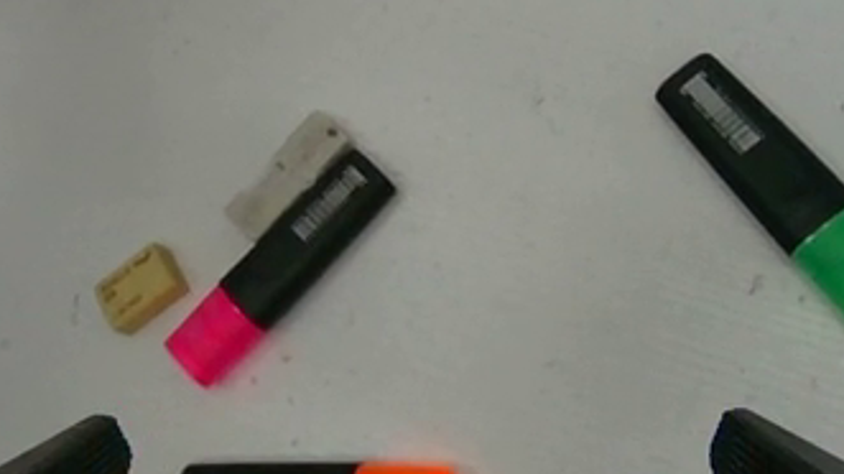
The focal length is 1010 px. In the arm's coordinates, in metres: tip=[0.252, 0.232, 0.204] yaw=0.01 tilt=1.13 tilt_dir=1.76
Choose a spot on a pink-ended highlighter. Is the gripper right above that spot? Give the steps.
Pink-ended highlighter: at (320, 225)
Where the gripper would land: (639, 472)
Error right in the image ≈ -0.110 m
Error up in the image ≈ 0.091 m
Image right, in the arm's axes = (cos(yaw), sin(yaw)) = (cos(0.01), sin(0.01)) = (1.000, 0.010)
Image up, in the arm's axes = (-sin(yaw), cos(yaw)) = (-0.010, 1.000)
Move = error right × image right + error up × image up = -0.110 × (1.000, 0.010) + 0.091 × (-0.010, 1.000) = (-0.111, 0.090) m
Goal = tip + move = (0.252, 0.232) + (-0.111, 0.090) = (0.141, 0.322) m
Distance to move = √((-0.111)² + 0.090²) = 0.143 m
Lined up (within 0.02 m)? 0.143 ≥ 0.02, so no
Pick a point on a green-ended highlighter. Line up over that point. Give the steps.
Green-ended highlighter: at (791, 189)
Where the gripper would land: (639, 472)
Error right in the image ≈ 0.054 m
Error up in the image ≈ 0.085 m
Image right, in the arm's axes = (cos(yaw), sin(yaw)) = (cos(0.01), sin(0.01)) = (1.000, 0.010)
Image up, in the arm's axes = (-sin(yaw), cos(yaw)) = (-0.010, 1.000)
Move = error right × image right + error up × image up = 0.054 × (1.000, 0.010) + 0.085 × (-0.010, 1.000) = (0.053, 0.086) m
Goal = tip + move = (0.252, 0.232) + (0.053, 0.086) = (0.305, 0.318) m
Distance to move = √(0.053² + 0.086²) = 0.101 m
Lined up to begin with (within 0.02 m)? 0.101 ≥ 0.02, so no
